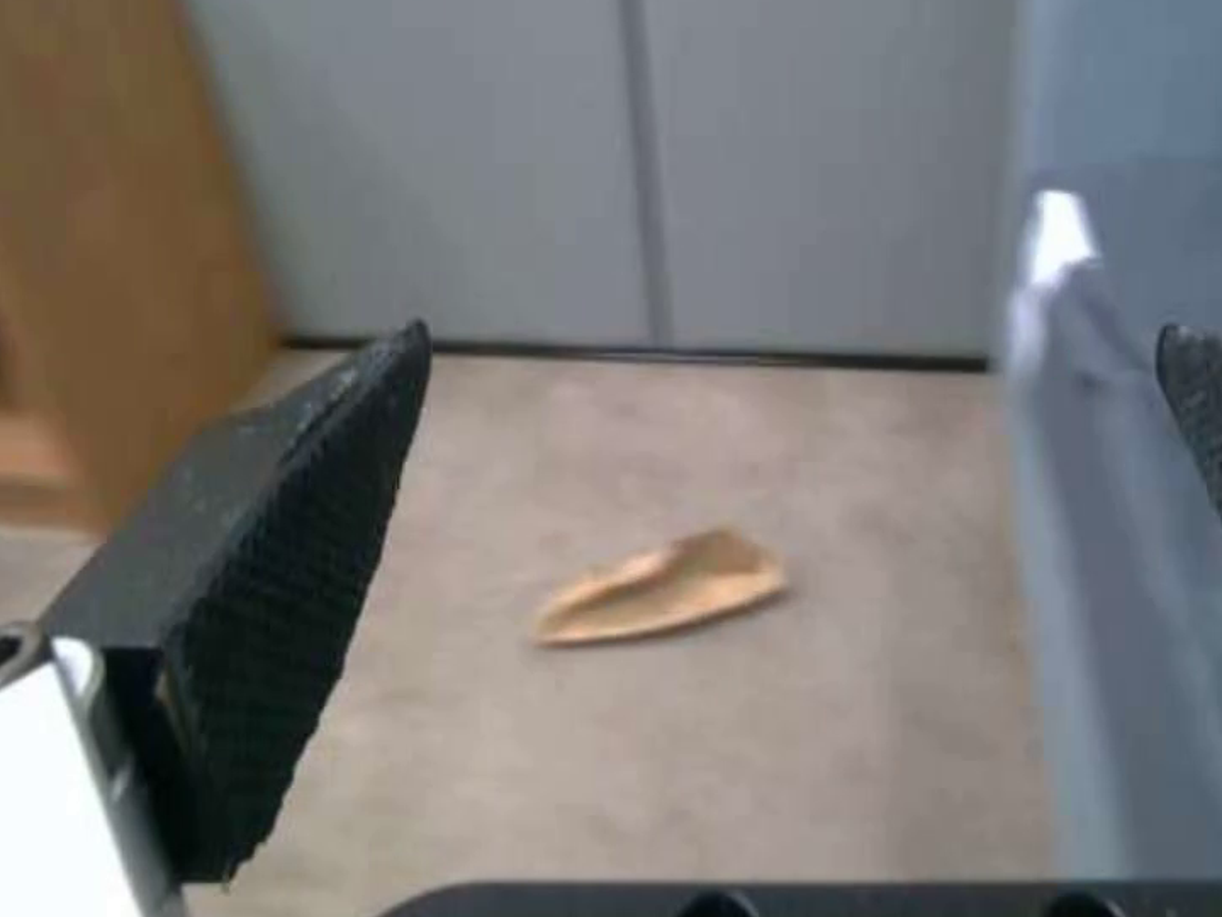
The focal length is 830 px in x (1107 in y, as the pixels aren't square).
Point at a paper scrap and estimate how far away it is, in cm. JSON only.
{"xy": [661, 586], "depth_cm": 77.7}
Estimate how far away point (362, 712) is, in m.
0.718
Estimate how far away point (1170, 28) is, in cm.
60.9
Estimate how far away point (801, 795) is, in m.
0.636
